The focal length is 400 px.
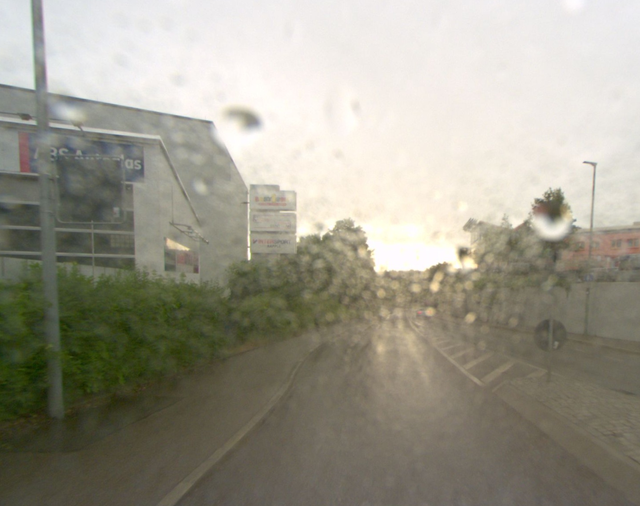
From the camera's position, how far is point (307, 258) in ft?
135

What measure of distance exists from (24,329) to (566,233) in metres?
27.1

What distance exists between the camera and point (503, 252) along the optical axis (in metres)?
35.3

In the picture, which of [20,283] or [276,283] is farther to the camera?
[276,283]

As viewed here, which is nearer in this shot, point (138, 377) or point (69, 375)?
point (69, 375)

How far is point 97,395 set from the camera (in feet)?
22.1

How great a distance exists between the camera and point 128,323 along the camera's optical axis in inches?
299

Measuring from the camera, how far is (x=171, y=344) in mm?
8768

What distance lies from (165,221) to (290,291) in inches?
419

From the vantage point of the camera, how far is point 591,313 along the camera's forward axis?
660 inches

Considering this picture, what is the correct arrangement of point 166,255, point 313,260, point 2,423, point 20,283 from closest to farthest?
point 2,423
point 20,283
point 166,255
point 313,260

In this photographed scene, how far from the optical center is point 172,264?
48.0ft

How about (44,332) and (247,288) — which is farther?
(247,288)

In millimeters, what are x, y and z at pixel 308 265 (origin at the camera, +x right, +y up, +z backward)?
(-757, -1322, -41484)

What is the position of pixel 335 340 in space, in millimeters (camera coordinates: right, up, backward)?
(818, -4087, -18666)

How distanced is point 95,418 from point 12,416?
1.17m

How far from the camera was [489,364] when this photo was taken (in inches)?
424

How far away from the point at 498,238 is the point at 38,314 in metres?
36.0

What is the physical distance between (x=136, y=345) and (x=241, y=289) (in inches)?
595

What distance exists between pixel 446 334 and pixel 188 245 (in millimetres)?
13440

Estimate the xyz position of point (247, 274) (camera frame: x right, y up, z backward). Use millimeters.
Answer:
(-3625, -1227, -23032)

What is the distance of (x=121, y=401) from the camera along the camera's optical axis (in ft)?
23.6

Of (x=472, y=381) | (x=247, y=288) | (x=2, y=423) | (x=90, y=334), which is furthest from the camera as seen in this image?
(x=247, y=288)
